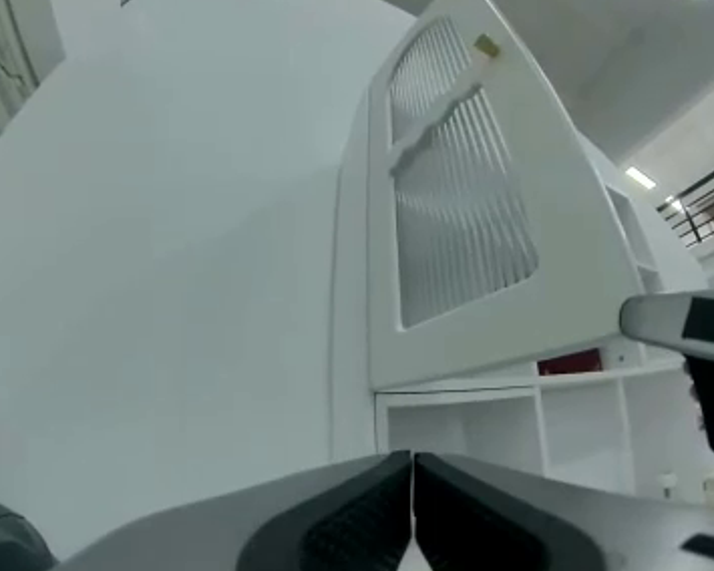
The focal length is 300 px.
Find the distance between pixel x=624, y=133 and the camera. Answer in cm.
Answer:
In this image, the depth of pixel x=624, y=133 is roughly 376.5 centimetres.
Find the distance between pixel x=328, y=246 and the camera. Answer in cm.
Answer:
In this image, the depth of pixel x=328, y=246 is roughly 75.0 centimetres.
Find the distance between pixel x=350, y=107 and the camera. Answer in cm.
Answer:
In this image, the depth of pixel x=350, y=107 is roughly 99.4 centimetres.
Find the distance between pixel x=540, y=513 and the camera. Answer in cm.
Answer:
In this image, the depth of pixel x=540, y=513 is roughly 5.3 centimetres.
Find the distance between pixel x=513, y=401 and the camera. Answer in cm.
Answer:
In this image, the depth of pixel x=513, y=401 is roughly 47.2 centimetres.
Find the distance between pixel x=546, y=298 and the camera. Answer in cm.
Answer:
In this image, the depth of pixel x=546, y=298 is roughly 18.3 centimetres.
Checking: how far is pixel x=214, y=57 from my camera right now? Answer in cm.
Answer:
By my estimate, pixel x=214, y=57 is 94.5 centimetres from the camera.
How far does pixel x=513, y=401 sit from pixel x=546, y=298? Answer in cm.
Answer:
Pixel x=546, y=298 and pixel x=513, y=401 are 38.0 centimetres apart.
